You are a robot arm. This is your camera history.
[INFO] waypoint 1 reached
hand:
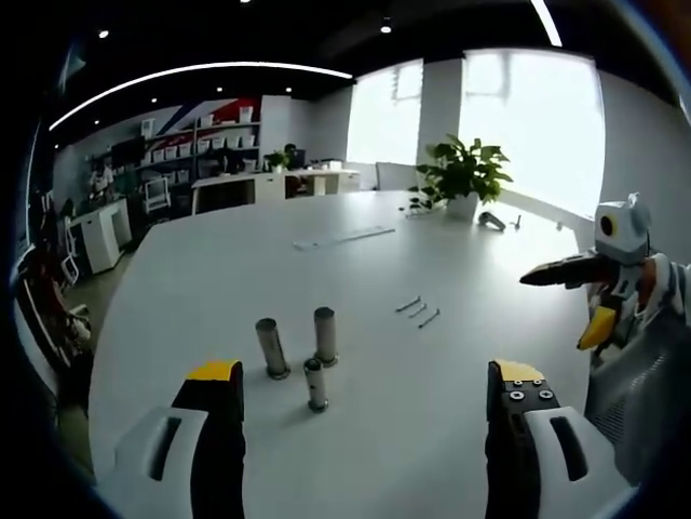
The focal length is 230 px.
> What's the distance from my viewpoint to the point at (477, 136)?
about 217 centimetres
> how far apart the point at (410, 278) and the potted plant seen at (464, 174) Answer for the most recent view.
about 63 centimetres
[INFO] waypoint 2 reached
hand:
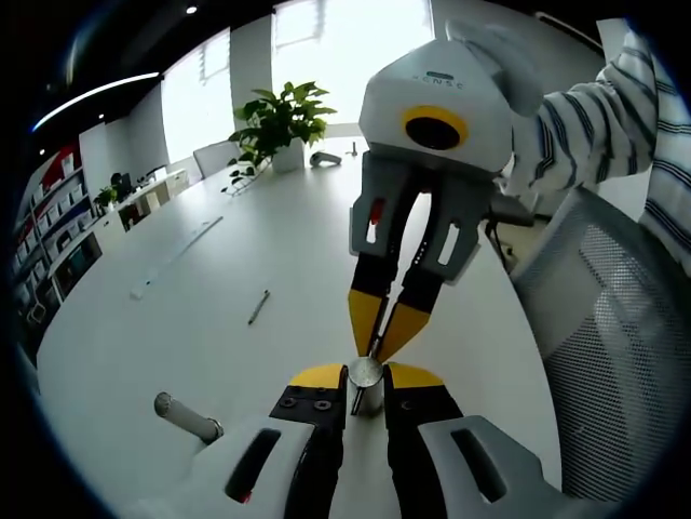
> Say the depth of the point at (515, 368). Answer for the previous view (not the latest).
about 8 centimetres
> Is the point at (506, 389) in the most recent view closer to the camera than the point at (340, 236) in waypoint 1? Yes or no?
yes
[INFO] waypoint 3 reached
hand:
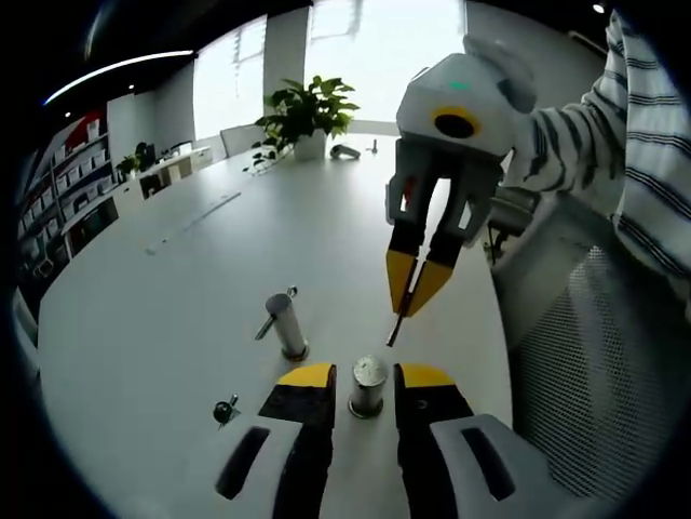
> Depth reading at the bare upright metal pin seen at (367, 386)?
about 11 centimetres
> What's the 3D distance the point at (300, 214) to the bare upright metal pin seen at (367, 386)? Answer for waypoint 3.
about 37 centimetres
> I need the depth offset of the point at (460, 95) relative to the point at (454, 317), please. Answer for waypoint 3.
about -15 centimetres
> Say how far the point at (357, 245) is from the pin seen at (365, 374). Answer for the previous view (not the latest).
about 8 centimetres
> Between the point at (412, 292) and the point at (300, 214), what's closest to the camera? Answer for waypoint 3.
the point at (412, 292)
